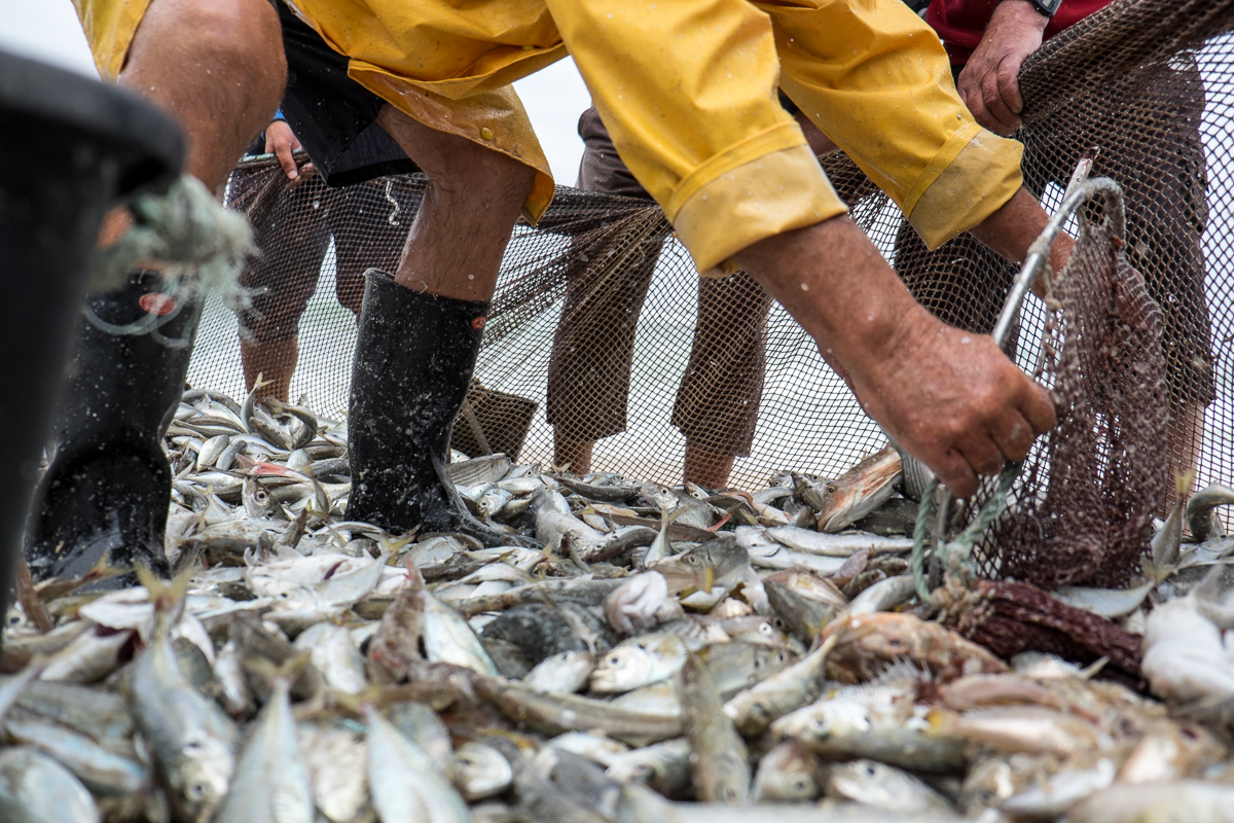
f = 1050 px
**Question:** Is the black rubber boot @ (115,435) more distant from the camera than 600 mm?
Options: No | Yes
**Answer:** Yes

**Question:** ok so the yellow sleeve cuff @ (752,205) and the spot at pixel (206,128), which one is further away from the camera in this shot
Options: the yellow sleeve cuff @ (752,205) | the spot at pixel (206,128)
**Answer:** the spot at pixel (206,128)

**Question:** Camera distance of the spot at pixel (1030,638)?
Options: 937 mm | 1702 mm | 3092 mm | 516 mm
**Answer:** 937 mm

